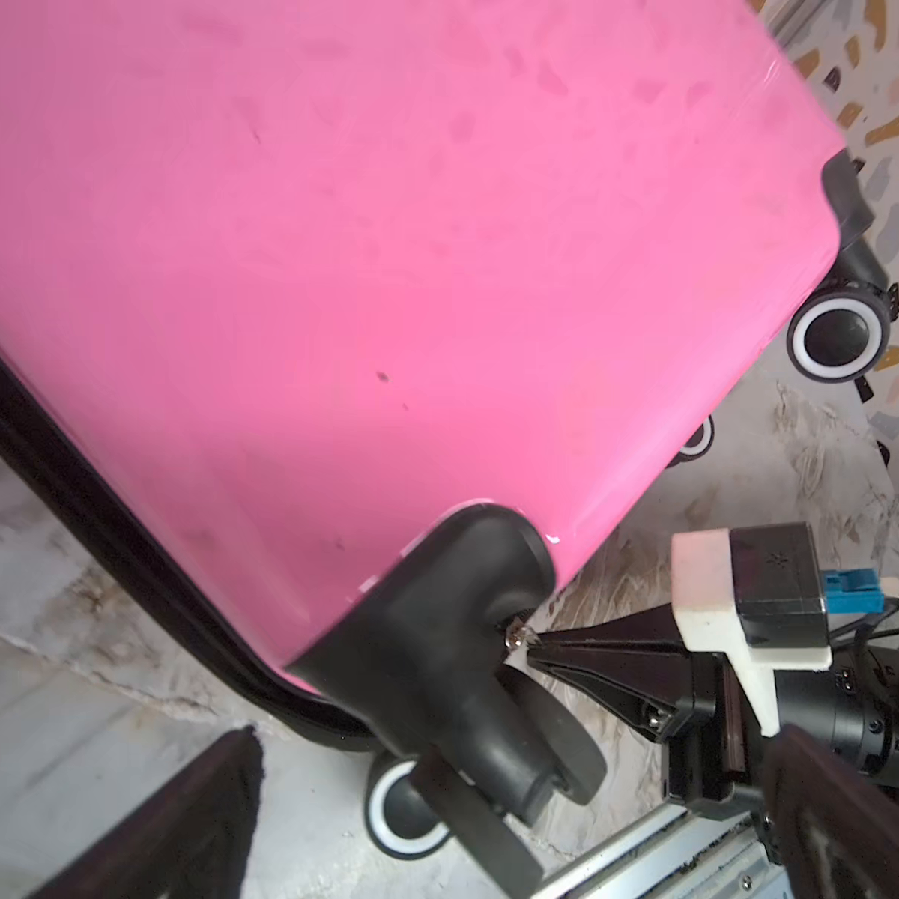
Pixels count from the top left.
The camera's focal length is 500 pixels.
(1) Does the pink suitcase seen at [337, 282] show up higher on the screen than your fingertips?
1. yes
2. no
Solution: 1
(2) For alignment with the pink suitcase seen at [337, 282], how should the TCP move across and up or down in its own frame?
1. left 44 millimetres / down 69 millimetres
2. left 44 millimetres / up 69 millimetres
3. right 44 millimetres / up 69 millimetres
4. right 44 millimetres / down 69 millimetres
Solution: 2
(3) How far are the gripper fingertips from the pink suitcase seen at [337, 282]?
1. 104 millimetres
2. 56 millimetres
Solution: 1
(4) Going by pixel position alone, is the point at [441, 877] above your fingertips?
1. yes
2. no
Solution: 2
